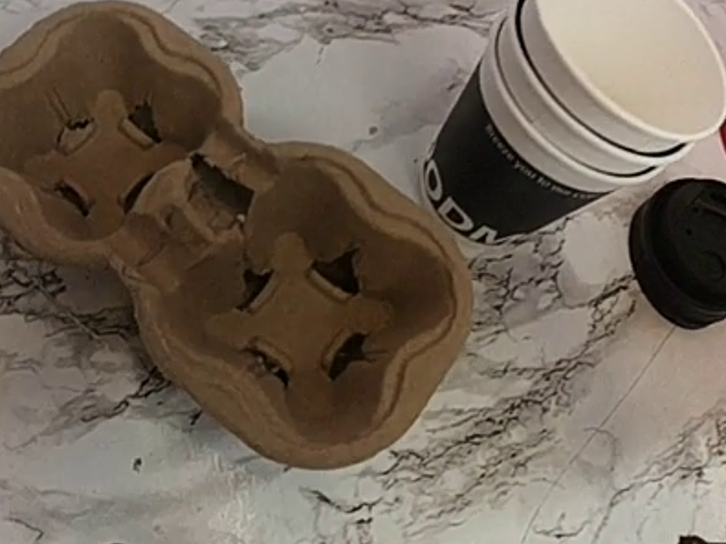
Measured from the camera, the brown two-cup pulp carrier located at (213,224) is 215 mm away.
Looking through the camera, the spot at (721,334) is about 351 mm away.
The distance from the camera to the spot at (193,299) is 223 mm.
The distance from the camera to the spot at (717,264) comes out to 319 mm.
The z-distance from the camera to the spot at (197,196) is 215 mm.
The direct distance between the spot at (149,530) and the brown two-cup pulp carrier located at (213,224) works out to 127 mm.
From where the picture was taken, the spot at (149,530) is about 228 mm away.
